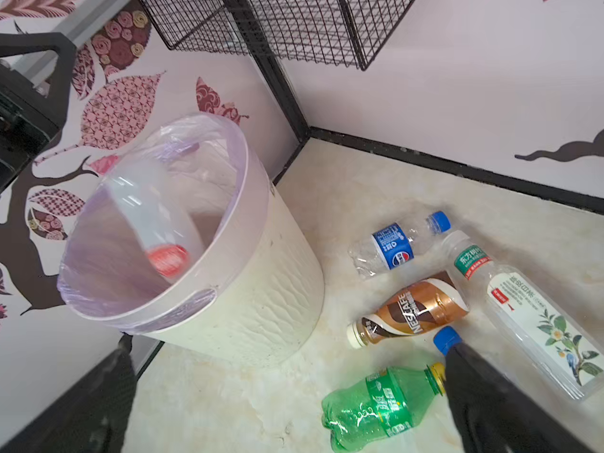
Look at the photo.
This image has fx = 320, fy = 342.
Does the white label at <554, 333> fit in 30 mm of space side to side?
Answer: Nope
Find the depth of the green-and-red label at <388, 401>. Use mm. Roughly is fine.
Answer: It's roughly 371 mm from the lens.
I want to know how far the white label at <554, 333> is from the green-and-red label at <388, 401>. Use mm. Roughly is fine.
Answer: Roughly 191 mm in a straight line.
